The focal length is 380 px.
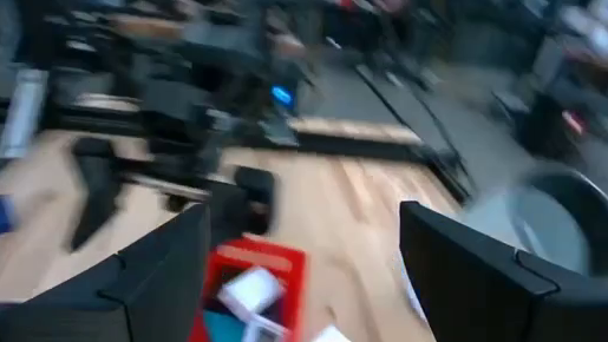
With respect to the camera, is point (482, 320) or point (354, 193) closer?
point (482, 320)

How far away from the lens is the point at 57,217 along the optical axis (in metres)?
0.464

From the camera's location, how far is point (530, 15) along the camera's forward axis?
3824mm

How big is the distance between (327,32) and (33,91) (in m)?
3.597

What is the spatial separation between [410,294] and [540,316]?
42.8 centimetres

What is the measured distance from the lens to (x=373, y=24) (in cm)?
384.9

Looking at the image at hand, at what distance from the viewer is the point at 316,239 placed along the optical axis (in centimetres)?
52.9

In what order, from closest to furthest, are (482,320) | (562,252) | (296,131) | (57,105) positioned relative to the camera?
1. (482,320)
2. (562,252)
3. (57,105)
4. (296,131)

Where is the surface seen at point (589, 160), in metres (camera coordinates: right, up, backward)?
(2.257, 0.082, -3.182)

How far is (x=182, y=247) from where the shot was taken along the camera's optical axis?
0.266ft

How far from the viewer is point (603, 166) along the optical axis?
10.377 ft

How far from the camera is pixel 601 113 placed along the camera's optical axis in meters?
3.033

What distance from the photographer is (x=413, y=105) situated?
360.0 centimetres

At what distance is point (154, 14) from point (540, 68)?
3.501 meters

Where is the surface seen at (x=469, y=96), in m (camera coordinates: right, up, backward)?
(1.714, 0.784, -4.095)

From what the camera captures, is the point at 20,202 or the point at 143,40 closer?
the point at 20,202

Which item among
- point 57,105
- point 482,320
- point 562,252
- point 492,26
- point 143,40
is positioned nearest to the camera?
point 482,320

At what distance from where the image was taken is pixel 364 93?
3589 mm

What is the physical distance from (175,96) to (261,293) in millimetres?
207

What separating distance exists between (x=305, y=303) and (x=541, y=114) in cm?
334.2

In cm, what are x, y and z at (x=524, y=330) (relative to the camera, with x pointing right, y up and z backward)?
(3.5, -2.5, -6.4)

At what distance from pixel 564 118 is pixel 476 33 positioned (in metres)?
1.444
